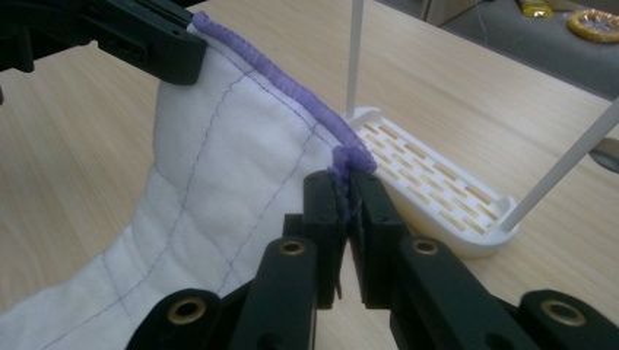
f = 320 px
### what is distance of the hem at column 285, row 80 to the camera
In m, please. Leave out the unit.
0.121

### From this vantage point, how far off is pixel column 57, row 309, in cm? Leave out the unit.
21.4

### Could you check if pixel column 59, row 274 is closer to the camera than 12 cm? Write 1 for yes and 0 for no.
0

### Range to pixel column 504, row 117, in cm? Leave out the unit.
32.9

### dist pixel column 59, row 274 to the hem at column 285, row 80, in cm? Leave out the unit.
23.1

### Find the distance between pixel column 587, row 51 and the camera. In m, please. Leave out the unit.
1.537

